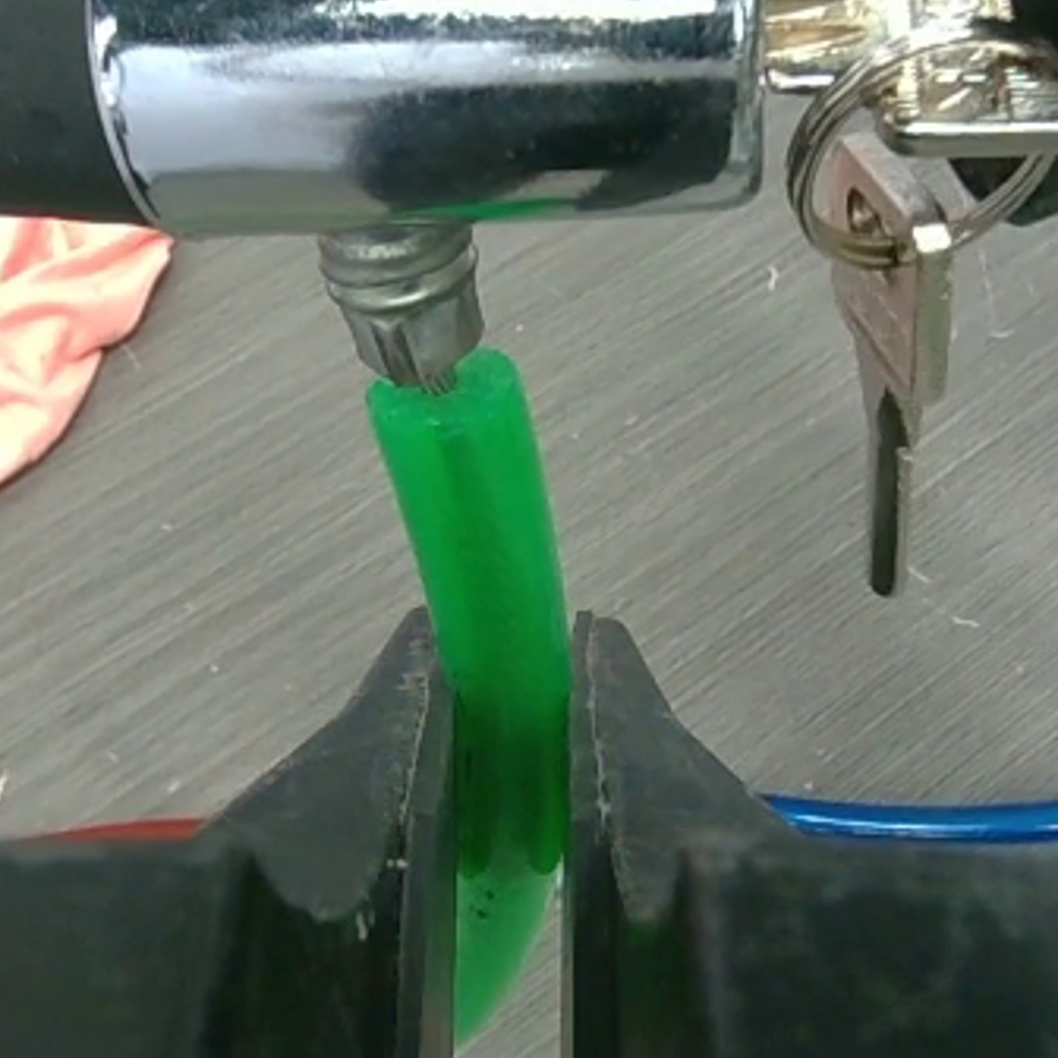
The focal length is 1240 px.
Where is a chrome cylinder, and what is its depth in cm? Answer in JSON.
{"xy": [524, 39], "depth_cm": 6.8}
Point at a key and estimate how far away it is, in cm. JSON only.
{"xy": [892, 310], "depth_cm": 8.9}
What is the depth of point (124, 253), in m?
0.504
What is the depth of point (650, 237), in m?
0.509
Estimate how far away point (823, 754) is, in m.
0.381
